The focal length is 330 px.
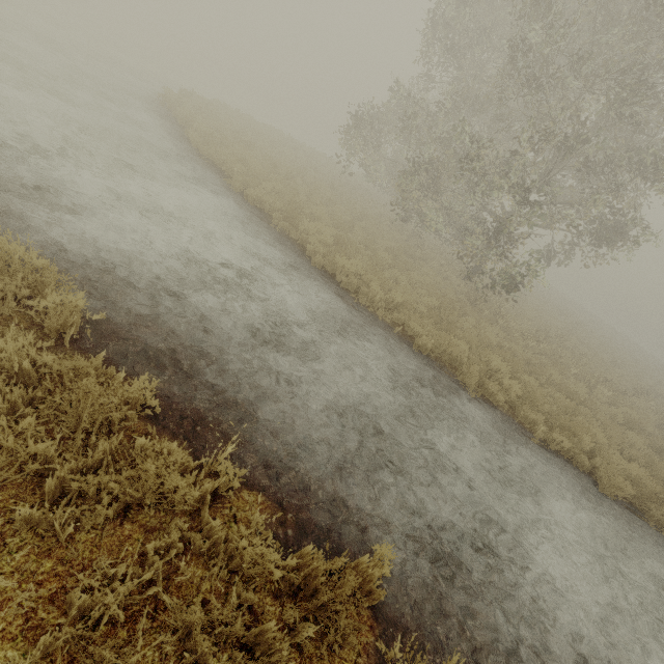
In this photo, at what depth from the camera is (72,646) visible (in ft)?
7.28

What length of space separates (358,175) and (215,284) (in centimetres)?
2838

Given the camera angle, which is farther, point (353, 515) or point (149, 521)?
point (353, 515)

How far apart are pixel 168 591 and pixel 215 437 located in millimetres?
1522

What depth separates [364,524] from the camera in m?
4.05

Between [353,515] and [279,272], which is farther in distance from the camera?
[279,272]

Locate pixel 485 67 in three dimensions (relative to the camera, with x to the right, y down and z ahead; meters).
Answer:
(6.35, -10.95, 13.77)

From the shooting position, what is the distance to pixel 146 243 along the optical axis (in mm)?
6512

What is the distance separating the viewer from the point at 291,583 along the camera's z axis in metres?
3.00

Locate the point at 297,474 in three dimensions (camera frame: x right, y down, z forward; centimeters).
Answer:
(-43, 177, 412)

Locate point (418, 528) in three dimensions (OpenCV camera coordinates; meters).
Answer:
(1.16, 2.63, 4.44)

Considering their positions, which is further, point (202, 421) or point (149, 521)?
point (202, 421)

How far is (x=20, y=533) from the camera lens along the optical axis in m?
2.51

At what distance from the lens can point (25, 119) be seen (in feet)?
26.7

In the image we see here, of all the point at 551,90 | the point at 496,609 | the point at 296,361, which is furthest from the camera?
the point at 551,90

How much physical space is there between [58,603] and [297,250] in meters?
8.85

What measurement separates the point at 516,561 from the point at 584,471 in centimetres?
470

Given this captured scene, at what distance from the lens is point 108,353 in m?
4.10

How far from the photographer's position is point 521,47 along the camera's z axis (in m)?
9.25

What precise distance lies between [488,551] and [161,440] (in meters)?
4.66

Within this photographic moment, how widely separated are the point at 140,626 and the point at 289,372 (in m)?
3.64

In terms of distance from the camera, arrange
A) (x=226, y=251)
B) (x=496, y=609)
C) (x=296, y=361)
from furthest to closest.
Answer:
(x=226, y=251) → (x=296, y=361) → (x=496, y=609)

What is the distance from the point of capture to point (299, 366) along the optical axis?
584 cm
